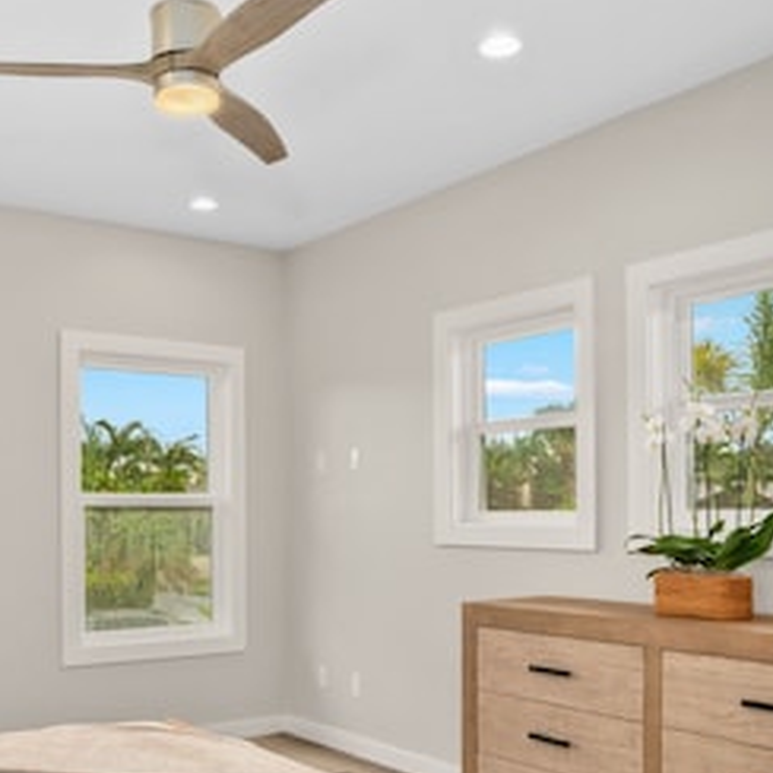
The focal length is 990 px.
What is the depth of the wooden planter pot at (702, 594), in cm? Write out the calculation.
Endpoints: (652, 592), (753, 598)
Actual size: about 30.8 cm
Size in the image = sqrt((753 - 652)^2 + (598 - 592)^2) = 101 px
Distance = focal length * actual size / size in the image = 990 * 30.8 / 101 = 301.9 cm
